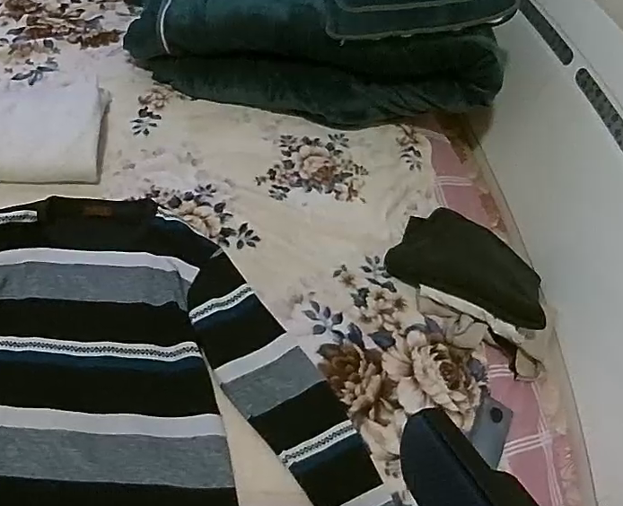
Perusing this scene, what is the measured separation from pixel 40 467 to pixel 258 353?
1.119ft

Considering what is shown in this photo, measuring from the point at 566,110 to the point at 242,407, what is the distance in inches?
34.19

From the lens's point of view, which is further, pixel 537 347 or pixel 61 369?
pixel 537 347

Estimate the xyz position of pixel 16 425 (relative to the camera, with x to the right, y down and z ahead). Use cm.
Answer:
(-36.3, 22.5, 59.2)

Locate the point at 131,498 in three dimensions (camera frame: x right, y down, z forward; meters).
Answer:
(-0.205, 0.302, 0.591)

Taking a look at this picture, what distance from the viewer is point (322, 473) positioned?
2.260ft

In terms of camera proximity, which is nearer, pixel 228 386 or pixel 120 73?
pixel 228 386

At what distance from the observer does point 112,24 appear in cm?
113.9

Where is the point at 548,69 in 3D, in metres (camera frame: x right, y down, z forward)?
(0.547, -0.391, 1.085)

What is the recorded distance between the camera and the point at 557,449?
827 millimetres

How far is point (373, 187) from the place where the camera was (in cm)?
107.1

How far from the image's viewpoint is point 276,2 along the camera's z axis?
0.995 m

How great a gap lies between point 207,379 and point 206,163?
1.426 feet

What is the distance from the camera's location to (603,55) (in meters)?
0.932

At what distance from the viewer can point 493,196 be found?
3.937ft

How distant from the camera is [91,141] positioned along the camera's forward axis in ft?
2.892

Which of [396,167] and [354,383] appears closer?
[354,383]

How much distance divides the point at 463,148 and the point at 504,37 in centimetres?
30.9

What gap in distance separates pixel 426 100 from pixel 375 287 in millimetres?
428

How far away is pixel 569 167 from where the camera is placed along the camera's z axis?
3.346ft

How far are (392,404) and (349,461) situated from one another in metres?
0.122
